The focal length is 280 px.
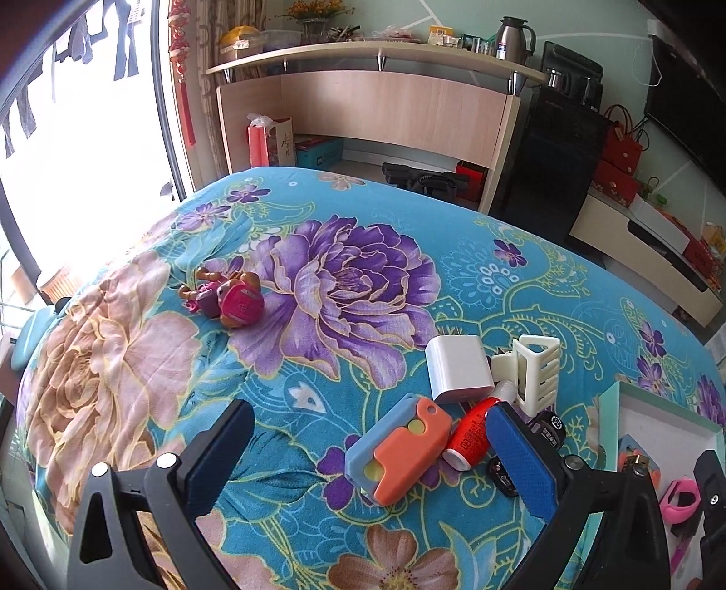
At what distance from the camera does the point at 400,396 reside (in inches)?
7.42

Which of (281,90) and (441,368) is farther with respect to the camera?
(281,90)

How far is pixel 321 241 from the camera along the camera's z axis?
290 mm

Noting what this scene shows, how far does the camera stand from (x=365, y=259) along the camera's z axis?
27.6cm

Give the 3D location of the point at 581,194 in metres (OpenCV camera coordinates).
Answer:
(0.904, -0.531, 0.833)

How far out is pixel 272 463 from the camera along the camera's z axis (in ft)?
0.492

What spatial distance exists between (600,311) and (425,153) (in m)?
1.404

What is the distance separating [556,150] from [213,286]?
4.030 feet

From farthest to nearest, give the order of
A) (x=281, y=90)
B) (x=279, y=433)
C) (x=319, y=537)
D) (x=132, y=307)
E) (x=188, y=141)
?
(x=281, y=90), (x=188, y=141), (x=132, y=307), (x=279, y=433), (x=319, y=537)

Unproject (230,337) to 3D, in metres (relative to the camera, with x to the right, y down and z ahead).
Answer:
(-0.114, 0.015, 0.211)

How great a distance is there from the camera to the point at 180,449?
0.145 m

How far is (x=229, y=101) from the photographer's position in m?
0.894

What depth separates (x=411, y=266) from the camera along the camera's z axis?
27.4cm

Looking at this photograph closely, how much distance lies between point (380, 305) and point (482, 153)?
125.4 centimetres

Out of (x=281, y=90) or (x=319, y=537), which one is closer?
(x=319, y=537)

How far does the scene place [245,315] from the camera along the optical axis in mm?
201

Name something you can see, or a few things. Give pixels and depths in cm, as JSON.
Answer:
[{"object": "black cabinet", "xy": [558, 154], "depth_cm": 77.2}, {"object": "black key fob", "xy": [547, 429], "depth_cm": 15.0}, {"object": "pink toy", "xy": [233, 301], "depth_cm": 19.3}, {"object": "red tube", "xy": [472, 433], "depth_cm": 15.5}, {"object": "wooden counter", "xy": [363, 105], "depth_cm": 110.1}, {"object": "blue-and-orange block", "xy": [399, 446], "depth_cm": 14.7}]
